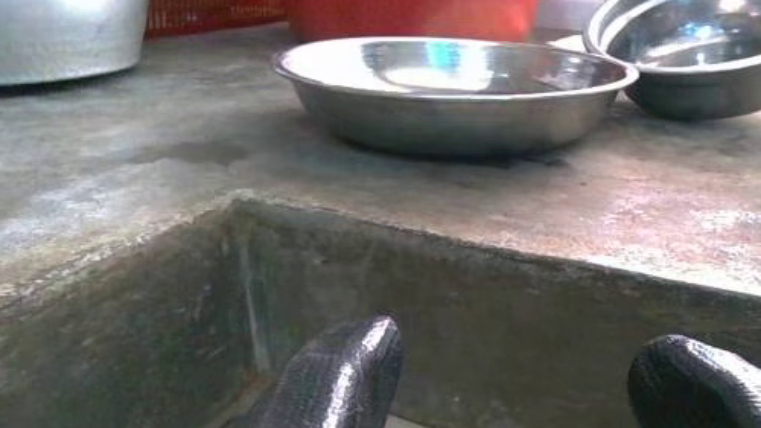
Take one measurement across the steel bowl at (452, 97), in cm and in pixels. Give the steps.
Actual span ≈ 12.6 cm
Edges: (297, 90), (609, 105)
Span in pixels = √((609 − 297)² + (105 − 90)²) = 312 px
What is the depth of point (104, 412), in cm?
17.6
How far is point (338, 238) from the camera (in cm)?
20.2
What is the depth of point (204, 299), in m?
0.205
